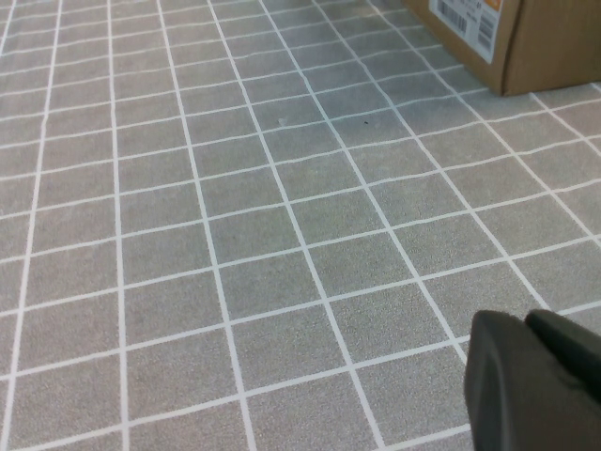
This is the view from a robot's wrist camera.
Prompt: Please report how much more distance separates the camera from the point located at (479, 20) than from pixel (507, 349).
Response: 30.4 centimetres, approximately.

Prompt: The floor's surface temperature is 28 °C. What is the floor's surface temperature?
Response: The floor's surface temperature is 28 °C.

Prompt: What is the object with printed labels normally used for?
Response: packing and shipping items

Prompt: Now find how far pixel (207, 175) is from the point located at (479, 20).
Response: roughly 21.8 centimetres

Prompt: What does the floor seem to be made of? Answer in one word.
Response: tile

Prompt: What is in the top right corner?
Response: a cardboard box

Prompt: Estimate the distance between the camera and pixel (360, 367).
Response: Close to 24.8 centimetres.

